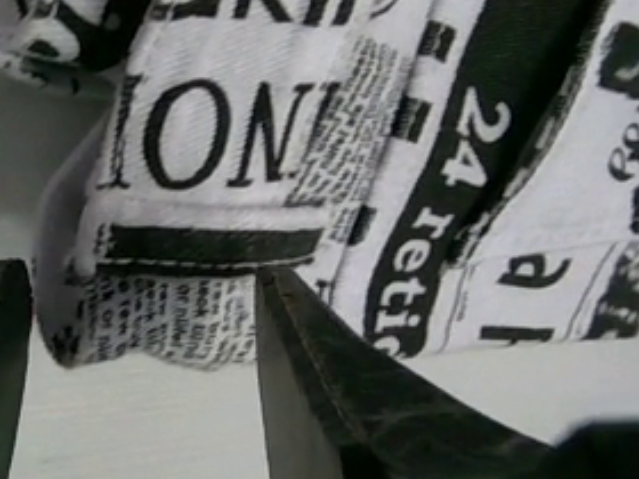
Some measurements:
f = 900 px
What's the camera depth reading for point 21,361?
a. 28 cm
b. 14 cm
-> b
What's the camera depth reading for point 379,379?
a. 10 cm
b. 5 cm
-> a
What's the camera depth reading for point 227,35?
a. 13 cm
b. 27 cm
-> a
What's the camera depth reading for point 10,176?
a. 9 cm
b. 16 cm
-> b
